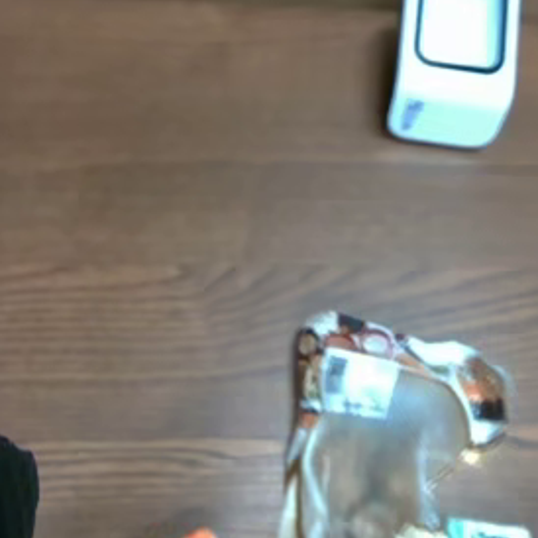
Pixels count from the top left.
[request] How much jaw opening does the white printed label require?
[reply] 5 centimeters.
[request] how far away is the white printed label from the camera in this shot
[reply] 39 centimeters.
